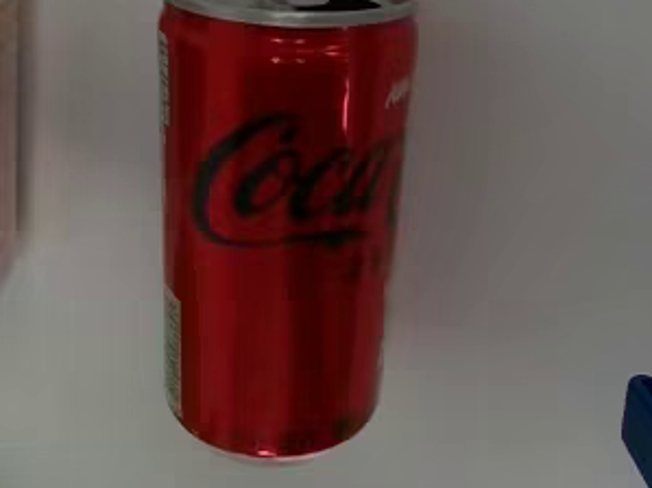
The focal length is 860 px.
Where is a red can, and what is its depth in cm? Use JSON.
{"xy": [282, 120], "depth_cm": 15.6}
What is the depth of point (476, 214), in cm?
20.5
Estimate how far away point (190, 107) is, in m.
0.16
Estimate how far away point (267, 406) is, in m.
0.18
